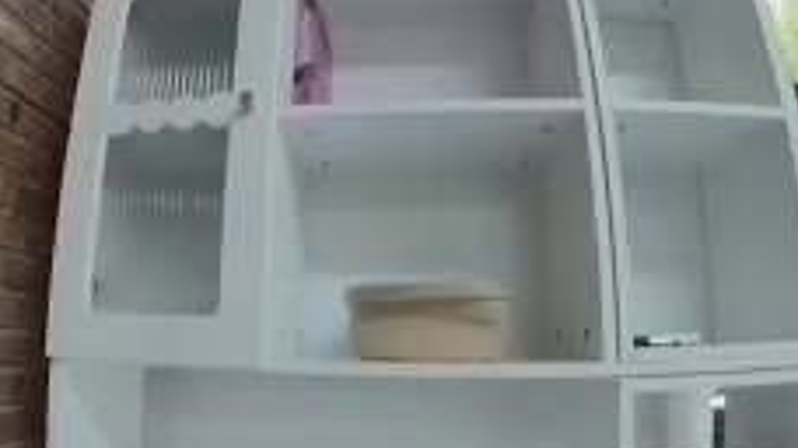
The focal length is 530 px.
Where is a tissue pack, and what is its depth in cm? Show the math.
Location: (435, 320)
Edges: (348, 322), (509, 322)
Apparent size = 509 - 348 = 161 px
Physical size ~ 20.1 cm
Depth = focal length * physical size / apparent size = 530 * 20.1 / 161 = 66.2 cm
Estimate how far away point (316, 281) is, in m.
0.863
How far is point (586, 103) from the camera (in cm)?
61.3
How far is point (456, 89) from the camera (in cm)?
89.7
